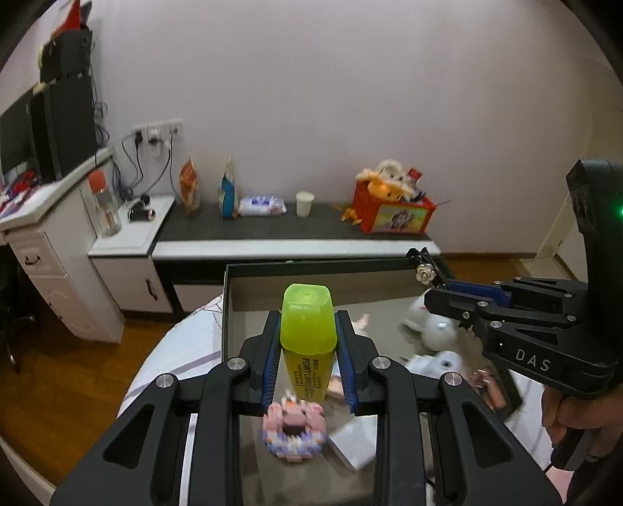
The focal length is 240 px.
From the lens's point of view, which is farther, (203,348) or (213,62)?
(213,62)

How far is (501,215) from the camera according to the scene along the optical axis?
139.7cm

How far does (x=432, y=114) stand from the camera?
0.888 metres

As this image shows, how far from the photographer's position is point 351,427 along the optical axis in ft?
0.526

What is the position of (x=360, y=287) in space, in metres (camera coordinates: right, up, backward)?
(0.069, -0.038, -0.292)

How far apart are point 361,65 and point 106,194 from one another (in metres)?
1.107

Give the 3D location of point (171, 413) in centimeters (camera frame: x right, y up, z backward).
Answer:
(-3.9, -4.6, -5.0)

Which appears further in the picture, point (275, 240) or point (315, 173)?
point (315, 173)

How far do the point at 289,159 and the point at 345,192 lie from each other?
1.061ft

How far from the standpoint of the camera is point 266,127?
865 millimetres

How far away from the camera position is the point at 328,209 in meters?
1.093

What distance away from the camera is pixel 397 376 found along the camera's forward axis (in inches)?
2.66

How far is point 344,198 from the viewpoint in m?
1.147

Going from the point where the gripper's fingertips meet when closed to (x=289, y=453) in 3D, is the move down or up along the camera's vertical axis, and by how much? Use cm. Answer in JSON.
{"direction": "down", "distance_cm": 12.0}

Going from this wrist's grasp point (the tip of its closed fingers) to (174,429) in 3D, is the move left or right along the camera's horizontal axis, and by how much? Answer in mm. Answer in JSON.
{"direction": "left", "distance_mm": 38}

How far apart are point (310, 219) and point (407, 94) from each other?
0.741 metres

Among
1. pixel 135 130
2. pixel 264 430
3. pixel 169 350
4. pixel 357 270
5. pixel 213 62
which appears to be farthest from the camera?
pixel 135 130

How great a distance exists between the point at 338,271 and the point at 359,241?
0.689 metres

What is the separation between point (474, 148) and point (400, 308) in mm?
1305

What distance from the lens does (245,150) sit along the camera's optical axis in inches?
35.94

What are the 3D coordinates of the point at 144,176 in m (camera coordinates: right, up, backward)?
(-0.729, 0.363, -0.862)

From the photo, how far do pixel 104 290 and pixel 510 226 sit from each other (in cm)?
277.7

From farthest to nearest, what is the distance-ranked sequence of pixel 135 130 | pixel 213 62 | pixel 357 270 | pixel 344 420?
pixel 135 130, pixel 213 62, pixel 357 270, pixel 344 420

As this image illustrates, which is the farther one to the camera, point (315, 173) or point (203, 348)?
point (315, 173)

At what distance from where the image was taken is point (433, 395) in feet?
0.199

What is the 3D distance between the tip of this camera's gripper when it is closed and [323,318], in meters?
0.036

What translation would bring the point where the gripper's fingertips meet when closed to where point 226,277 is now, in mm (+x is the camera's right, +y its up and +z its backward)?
(-78, 14, -96)
